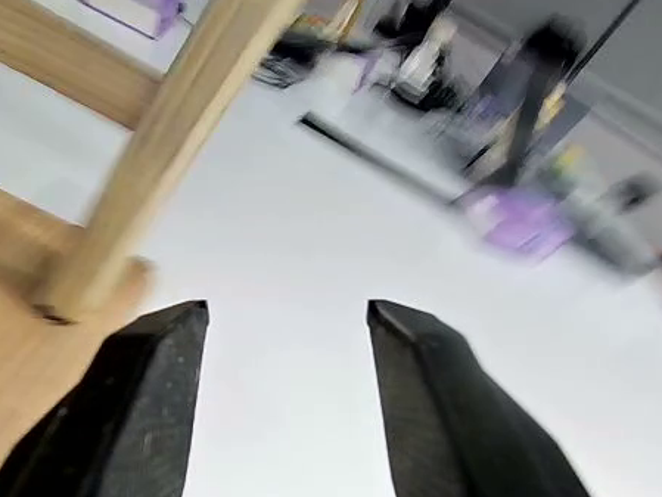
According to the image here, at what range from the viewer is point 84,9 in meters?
0.552

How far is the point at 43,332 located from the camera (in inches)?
7.94

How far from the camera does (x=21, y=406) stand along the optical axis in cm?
17.2

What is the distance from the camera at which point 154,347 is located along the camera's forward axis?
0.069 meters

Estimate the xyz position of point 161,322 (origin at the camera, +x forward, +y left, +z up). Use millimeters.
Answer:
(80, 31, -14)

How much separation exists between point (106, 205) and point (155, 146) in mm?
35

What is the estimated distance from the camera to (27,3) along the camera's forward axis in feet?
0.556

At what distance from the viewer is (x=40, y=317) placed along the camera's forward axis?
0.206 meters

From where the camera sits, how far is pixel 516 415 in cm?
6.2

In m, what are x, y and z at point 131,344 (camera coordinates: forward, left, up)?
(0.070, 0.033, -0.016)

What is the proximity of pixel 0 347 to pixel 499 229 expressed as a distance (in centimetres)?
57.3

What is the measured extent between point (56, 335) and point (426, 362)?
0.656ft

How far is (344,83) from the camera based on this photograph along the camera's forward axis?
0.891 meters

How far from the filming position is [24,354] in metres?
0.189

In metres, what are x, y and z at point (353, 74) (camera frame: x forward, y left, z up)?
(0.884, -0.040, 0.326)
